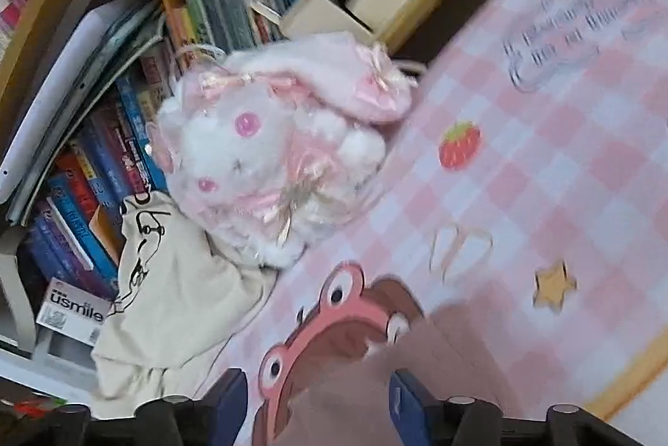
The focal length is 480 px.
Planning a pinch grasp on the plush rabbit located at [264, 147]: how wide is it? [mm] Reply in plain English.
The physical width of the plush rabbit located at [264, 147] comes out to 174 mm.
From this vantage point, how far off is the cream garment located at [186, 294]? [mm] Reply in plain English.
The scene depth at the cream garment located at [186, 294] is 475 mm.
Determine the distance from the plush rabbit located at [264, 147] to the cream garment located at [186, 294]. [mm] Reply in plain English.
The straight-line distance between the plush rabbit located at [264, 147] and the cream garment located at [186, 294] is 200 mm.
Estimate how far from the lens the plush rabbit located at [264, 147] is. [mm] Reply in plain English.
The plush rabbit located at [264, 147] is at a depth of 342 mm.
